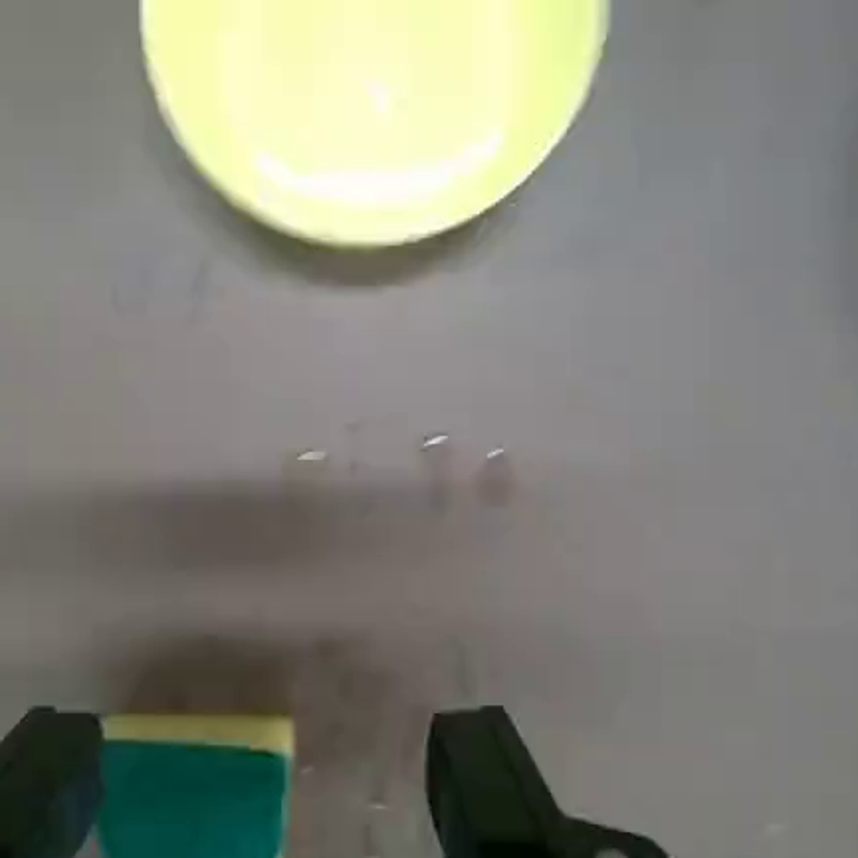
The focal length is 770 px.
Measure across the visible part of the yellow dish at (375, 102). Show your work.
Physical size: about 10.5 cm
Edges: (167, 123), (571, 123)
Apparent size = 571 - 167 = 404 px
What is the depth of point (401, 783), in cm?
27.9
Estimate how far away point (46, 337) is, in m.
0.256
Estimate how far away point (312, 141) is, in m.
0.238
